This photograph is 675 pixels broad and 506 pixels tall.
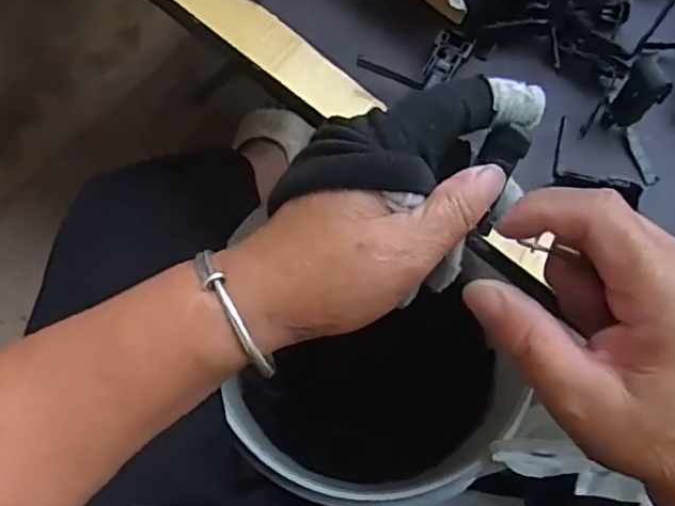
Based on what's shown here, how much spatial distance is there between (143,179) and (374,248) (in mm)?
319

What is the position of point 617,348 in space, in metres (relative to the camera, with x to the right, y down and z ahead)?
(0.094, 0.032, 0.204)

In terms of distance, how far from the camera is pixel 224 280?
239 millimetres

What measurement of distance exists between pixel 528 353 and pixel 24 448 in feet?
0.625

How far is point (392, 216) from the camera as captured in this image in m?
0.231

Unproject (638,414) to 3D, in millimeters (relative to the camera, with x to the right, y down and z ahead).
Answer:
(99, 53, 198)

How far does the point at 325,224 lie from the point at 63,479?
0.505 feet

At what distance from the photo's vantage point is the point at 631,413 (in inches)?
7.84

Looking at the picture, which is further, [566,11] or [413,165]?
[566,11]

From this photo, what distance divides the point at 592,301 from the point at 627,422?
43 mm

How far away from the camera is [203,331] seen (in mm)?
236

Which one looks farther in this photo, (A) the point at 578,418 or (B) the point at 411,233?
(B) the point at 411,233

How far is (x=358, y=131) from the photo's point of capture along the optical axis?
22.9 centimetres

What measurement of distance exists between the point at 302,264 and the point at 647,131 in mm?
242

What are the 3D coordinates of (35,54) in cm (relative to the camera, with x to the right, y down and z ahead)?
(-35.4, -23.3, 74.1)

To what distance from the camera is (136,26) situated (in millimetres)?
830

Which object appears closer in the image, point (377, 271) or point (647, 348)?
point (647, 348)

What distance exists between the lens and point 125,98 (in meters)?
0.900

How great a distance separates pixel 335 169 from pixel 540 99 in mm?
92

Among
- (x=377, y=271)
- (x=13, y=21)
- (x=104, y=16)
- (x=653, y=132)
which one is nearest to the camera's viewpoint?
(x=377, y=271)

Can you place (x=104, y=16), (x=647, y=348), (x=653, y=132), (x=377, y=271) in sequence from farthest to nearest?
(x=104, y=16) > (x=653, y=132) > (x=377, y=271) > (x=647, y=348)

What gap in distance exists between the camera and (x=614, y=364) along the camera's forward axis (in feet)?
0.673

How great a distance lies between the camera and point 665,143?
0.347 meters
